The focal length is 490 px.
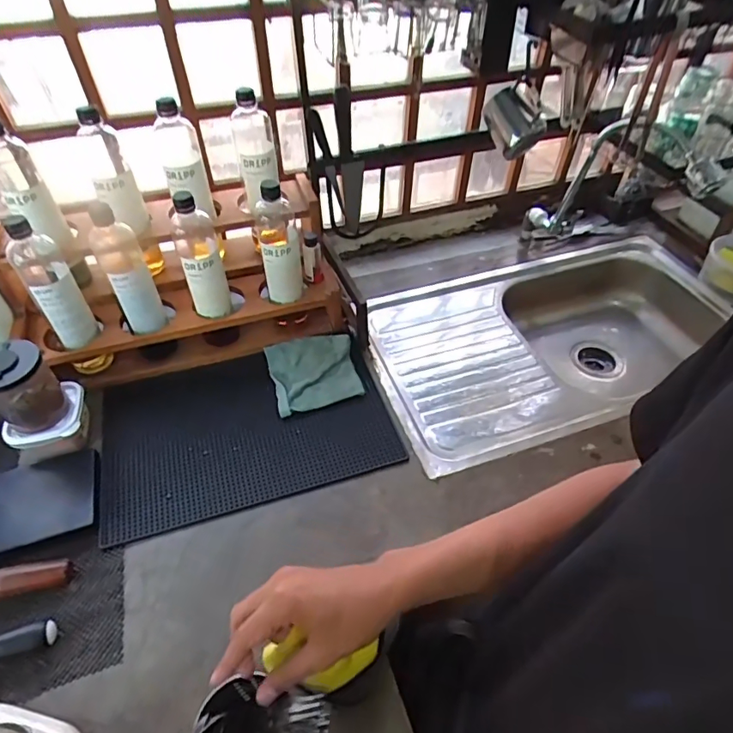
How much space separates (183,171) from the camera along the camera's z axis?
2.658 feet

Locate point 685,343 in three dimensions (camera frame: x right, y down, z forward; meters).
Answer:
(0.711, -0.051, 1.099)

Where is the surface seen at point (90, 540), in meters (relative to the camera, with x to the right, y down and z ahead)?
(-0.377, 0.237, 0.673)

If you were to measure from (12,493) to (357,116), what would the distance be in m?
1.427

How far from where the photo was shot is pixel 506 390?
2.913 feet

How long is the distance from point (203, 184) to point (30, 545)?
2.023 ft

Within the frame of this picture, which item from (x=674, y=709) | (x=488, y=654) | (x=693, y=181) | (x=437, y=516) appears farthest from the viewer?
(x=693, y=181)

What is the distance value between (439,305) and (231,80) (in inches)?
22.95

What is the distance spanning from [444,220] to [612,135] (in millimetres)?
373

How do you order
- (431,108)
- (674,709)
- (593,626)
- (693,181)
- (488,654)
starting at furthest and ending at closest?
(431,108)
(693,181)
(488,654)
(593,626)
(674,709)

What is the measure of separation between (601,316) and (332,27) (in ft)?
2.763

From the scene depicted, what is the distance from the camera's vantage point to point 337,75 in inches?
34.11

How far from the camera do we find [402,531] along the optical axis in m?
0.682

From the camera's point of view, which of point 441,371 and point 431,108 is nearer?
point 441,371

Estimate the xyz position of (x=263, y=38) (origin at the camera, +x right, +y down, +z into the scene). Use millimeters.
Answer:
(-179, -569, 854)

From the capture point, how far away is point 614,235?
1184mm

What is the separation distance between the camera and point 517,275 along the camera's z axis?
1.097m

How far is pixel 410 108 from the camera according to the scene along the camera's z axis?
1.060 m

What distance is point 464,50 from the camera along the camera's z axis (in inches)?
33.48

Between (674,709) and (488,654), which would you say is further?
(488,654)

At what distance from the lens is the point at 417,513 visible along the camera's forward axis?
698 millimetres

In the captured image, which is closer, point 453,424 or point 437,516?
point 437,516

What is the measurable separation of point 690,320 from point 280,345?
91.9 centimetres
